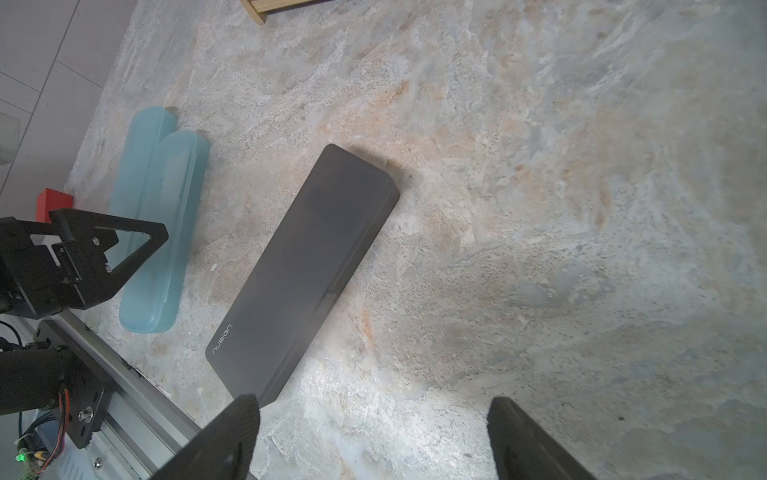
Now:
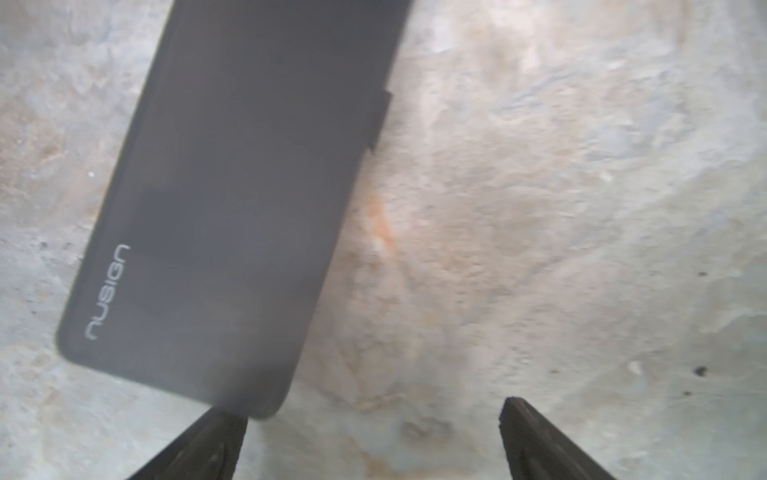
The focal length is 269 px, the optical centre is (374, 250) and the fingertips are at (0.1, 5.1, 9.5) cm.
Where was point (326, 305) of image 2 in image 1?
[335, 366]
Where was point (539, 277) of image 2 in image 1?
[462, 381]
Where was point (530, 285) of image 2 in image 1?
[454, 385]
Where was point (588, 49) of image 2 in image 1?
[512, 230]
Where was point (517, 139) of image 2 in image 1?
[454, 286]
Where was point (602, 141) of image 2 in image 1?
[520, 293]
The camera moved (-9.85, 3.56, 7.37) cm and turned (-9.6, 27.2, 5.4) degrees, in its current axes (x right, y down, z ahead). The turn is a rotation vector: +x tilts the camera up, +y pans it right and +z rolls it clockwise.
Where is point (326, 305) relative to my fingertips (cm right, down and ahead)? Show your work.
Match in image 1: (335, 366)
Lens distortion: small
Without the rotation = (335, 366) rotated by (9.6, -27.2, -5.4) degrees = (202, 342)
Parallax in x = 202 - 326 = -124 px
Pixels from centre = 202 - 374 = -172 px
Depth = (focal length × move right - pixels from centre × move ahead) / parallax = (269 × (-9.85) - (-172) × 7.37) / (-124) = (-2649.65 - (-1267.64)) / (-124) = -1382.01 / (-124) = 11.1 cm
Right of the camera ≈ -2.0 cm
Down from the camera ≈ 2.1 cm
From the fingertips = (right, down, depth) - fingertips = (-2.0, 2.1, 11.1) - (0.1, 5.1, 9.5) = (-2.1, -3.0, 1.6) cm
Between the fingers? no
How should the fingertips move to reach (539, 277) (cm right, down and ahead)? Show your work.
Match in image 1: (462, 381)
Lens distortion: small
Without the rotation = (462, 381) rotated by (9.6, -27.2, -5.4) degrees = (338, 322)
Parallax in x = 338 - 539 = -201 px
Pixels from centre = 338 - 374 = -36 px
Depth = (focal length × move right - pixels from centre × move ahead) / parallax = (269 × (-9.85) - (-36) × 7.37) / (-201) = (-2649.65 - (-265.32)) / (-201) = -2384.33 / (-201) = 11.9 cm
Right of the camera = (x - centre x) × depth / focal length = (539 - 374) × 11.9 / 269 = 7.3 cm
Down from the camera = (y - centre y) × depth / focal length = (277 - 250) × 11.9 / 269 = 1.2 cm
From the fingertips = (right, down, depth) - fingertips = (7.3, 1.2, 11.9) - (0.1, 5.1, 9.5) = (7.2, -3.9, 2.4) cm
Between the fingers? no
